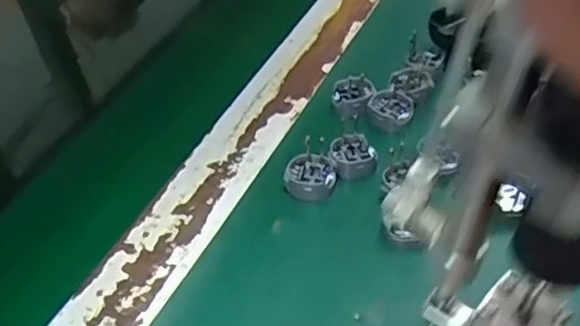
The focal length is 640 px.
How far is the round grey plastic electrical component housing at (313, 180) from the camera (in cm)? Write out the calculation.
Endpoints: (283, 177), (337, 177)
True size ≈ 3.1 cm
Size in the image = 337 - 283 = 54 px
Distance = focal length × true size / size in the image = 640 × 3.1 / 54 = 36.7 cm
